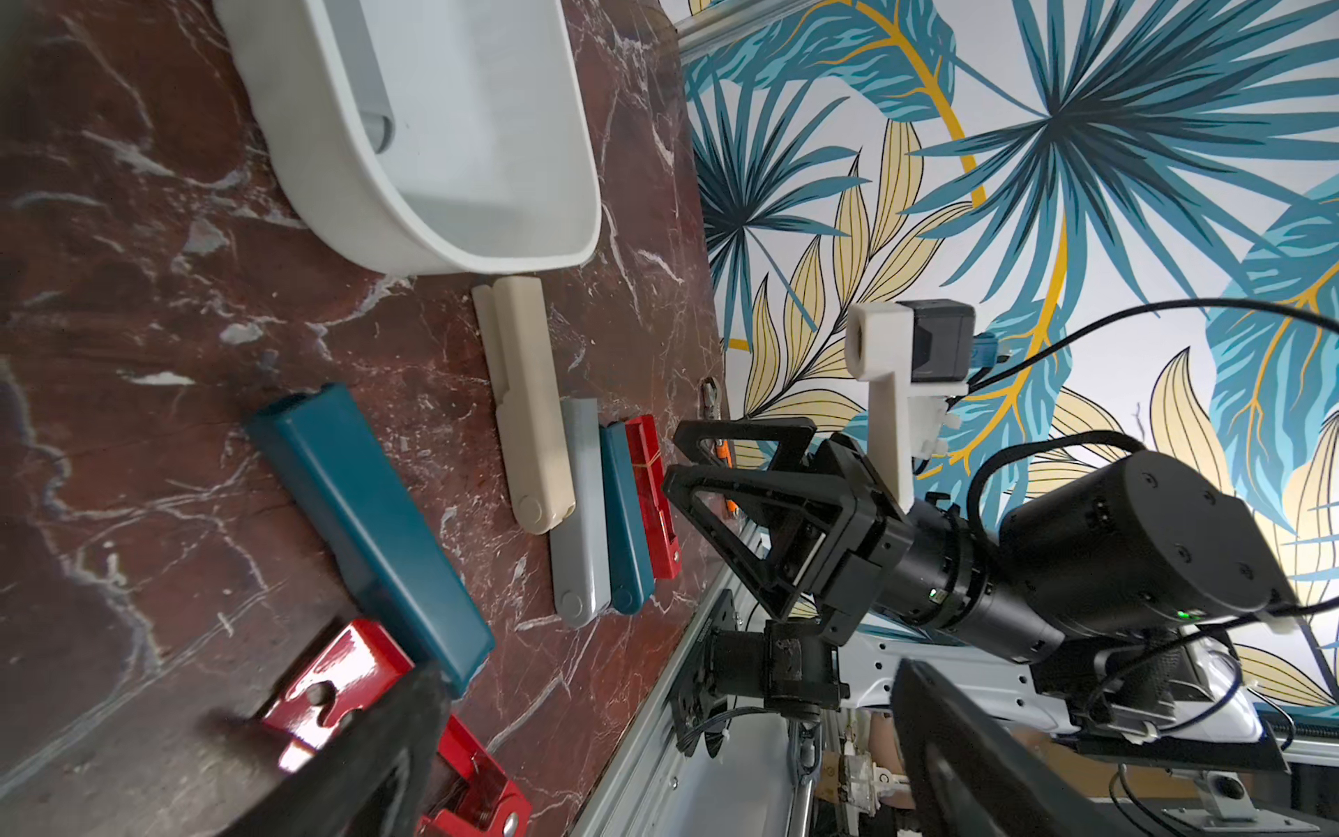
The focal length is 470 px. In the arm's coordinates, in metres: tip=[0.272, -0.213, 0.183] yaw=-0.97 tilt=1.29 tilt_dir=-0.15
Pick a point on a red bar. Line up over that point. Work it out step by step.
Red bar: pixel (644, 440)
Where the gripper would land: (215, 643)
Gap right in the image ≈ 0.260 m
Gap up in the image ≈ 0.128 m
Image right, in the arm's axes = (cos(yaw), sin(yaw)) = (cos(-0.97), sin(-0.97)) = (0.565, -0.825)
Image up, in the arm's axes = (-sin(yaw), cos(yaw)) = (0.825, 0.565)
Move = gap right × image right + gap up × image up = 0.260 × (0.565, -0.825) + 0.128 × (0.825, 0.565) = (0.253, -0.142) m
Goal = tip + move = (0.272, -0.213) + (0.253, -0.142) = (0.525, -0.355) m
Distance to move = √(0.253² + (-0.142)²) = 0.290 m
Lined up to begin with (within 0.02 m)? 0.290 ≥ 0.02, so no
